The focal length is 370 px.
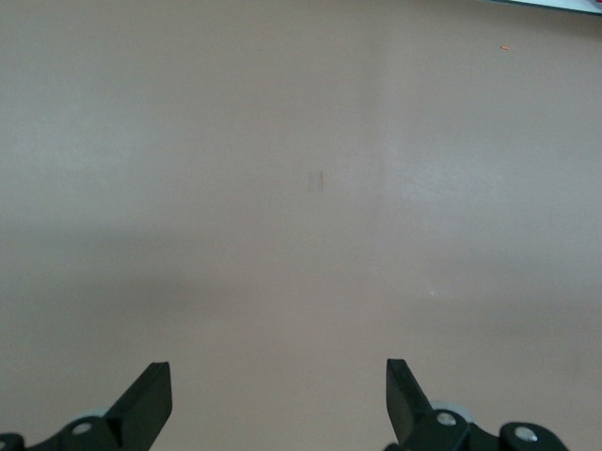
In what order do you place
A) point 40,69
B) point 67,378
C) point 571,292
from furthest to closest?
point 571,292 → point 67,378 → point 40,69

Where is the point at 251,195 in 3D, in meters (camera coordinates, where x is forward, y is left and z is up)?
(0.518, 0.074, 0.048)

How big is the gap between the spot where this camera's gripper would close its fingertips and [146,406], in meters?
0.058

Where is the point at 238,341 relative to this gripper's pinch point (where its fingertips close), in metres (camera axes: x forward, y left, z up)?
(0.373, 0.086, -0.103)

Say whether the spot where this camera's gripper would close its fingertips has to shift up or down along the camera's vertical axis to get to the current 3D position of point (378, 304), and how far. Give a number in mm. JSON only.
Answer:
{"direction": "down", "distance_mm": 51}

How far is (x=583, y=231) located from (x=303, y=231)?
434 mm

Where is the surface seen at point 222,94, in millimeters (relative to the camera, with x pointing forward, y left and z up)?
(502, 112, 187)

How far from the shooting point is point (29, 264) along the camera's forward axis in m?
0.506

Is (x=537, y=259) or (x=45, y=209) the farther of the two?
(x=537, y=259)

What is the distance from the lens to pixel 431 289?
550 mm

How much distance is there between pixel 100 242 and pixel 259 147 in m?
0.261

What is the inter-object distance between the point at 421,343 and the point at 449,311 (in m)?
0.064

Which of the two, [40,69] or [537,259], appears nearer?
[40,69]

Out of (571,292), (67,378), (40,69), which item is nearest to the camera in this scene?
(40,69)

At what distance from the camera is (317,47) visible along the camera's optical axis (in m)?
0.505

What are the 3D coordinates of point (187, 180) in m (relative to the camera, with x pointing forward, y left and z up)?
(0.510, 0.163, 0.068)

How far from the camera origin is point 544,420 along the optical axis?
0.584m

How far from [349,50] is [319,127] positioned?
0.377ft

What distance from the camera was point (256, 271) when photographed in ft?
1.734

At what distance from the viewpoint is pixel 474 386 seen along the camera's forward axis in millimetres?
570

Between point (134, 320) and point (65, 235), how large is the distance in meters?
0.154

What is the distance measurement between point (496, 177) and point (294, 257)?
1.060 feet

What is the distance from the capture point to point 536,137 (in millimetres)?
539

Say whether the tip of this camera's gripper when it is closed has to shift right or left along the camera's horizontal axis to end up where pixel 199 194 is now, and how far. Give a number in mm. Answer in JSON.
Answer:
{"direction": "left", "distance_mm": 136}

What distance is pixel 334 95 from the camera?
20.17 inches

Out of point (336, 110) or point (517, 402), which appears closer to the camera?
point (336, 110)

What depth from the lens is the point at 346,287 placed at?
0.540m
